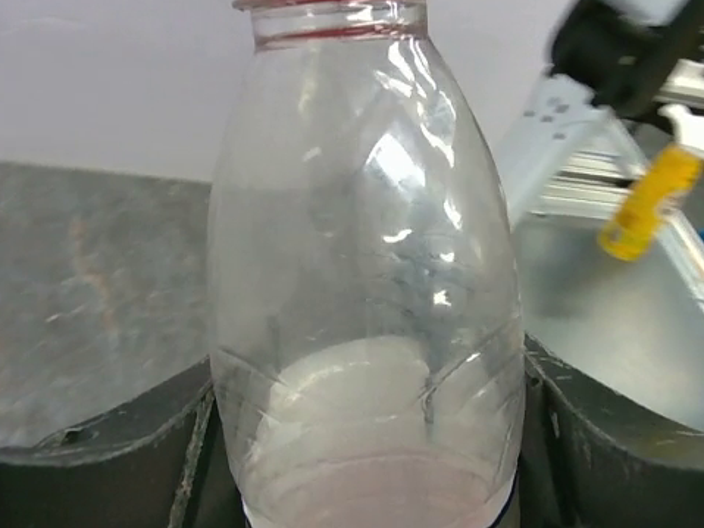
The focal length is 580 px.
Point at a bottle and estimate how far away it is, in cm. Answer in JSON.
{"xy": [369, 340], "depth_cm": 8.3}
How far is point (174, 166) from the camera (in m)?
0.76
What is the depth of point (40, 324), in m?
0.56
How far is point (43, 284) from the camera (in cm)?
59.1
